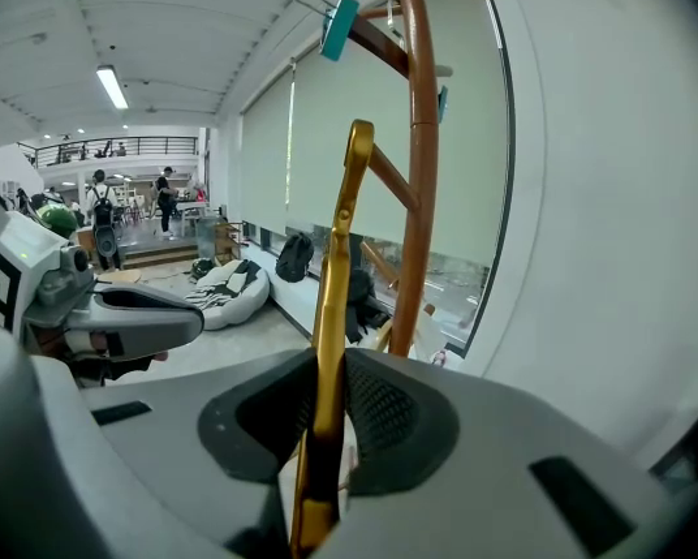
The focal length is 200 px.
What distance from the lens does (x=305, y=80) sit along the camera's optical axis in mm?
1193

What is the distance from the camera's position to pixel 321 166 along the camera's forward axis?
1337 millimetres

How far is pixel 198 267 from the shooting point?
92.60 inches

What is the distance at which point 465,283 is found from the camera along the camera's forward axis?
106.8 cm

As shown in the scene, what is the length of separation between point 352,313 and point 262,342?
914 mm

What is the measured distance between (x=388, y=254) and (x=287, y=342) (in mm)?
1097

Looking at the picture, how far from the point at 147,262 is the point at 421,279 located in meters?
4.30

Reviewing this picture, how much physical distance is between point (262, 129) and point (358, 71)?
1635 mm

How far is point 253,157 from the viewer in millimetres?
2197

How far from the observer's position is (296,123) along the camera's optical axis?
141.6cm

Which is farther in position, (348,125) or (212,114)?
(212,114)

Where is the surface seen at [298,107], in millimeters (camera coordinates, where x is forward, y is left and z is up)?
(1342, 431, 1547)

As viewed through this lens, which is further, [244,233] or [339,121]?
[244,233]

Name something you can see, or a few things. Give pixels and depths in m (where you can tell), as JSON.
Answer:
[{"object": "hanger", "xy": [337, 265]}, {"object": "teal clip", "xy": [337, 26]}, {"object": "pole", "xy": [419, 160], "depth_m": 0.184}]

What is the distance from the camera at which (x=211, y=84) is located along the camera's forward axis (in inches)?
65.33

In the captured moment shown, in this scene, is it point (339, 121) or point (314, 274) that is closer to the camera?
point (339, 121)

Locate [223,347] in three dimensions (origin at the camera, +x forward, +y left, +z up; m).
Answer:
(1.416, 1.013, -0.586)

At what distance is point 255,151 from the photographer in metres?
2.11
